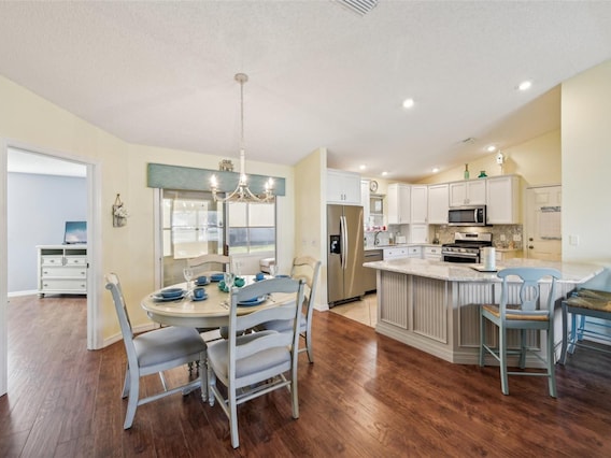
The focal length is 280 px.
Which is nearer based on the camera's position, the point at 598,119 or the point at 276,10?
the point at 276,10

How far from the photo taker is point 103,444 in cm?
176

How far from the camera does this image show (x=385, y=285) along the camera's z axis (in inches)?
132

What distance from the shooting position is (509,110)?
3602 millimetres

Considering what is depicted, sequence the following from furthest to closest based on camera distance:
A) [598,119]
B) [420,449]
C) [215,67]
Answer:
[598,119] > [215,67] > [420,449]

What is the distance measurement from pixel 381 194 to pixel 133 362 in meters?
5.49

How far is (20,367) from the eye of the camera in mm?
2779

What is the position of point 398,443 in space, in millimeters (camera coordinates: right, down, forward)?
(574, 1309, 1666)

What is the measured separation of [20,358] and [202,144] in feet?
9.84

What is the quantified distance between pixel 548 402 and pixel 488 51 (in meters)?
2.97

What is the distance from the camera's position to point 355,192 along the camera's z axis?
4.95 metres

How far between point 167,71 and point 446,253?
5.37 meters

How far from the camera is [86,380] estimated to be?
253 centimetres

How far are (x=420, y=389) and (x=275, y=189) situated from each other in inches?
136

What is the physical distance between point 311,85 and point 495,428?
3.13 meters

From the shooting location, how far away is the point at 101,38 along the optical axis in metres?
2.01

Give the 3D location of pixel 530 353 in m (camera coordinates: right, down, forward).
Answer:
(2.10, 1.15, 2.47)

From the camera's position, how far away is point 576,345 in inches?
110

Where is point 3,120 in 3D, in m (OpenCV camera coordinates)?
(-2.36, -0.85, 2.31)

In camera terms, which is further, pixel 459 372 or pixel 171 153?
pixel 171 153

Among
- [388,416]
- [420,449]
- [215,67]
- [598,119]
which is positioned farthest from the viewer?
[598,119]

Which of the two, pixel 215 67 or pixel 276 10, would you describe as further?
pixel 215 67

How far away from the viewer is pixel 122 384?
8.05 feet
